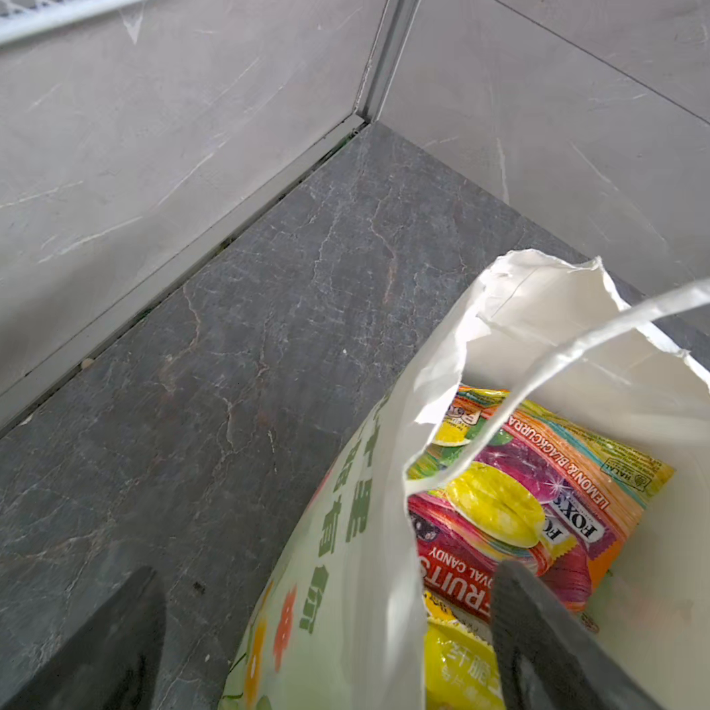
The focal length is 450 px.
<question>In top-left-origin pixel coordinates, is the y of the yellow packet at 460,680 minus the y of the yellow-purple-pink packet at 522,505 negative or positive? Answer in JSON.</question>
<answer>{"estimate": "positive"}</answer>
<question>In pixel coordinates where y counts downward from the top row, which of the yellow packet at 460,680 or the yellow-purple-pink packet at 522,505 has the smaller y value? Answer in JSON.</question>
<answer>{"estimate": "the yellow-purple-pink packet"}</answer>
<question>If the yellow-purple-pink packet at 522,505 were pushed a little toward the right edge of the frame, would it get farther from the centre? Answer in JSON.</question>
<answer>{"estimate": "yes"}</answer>
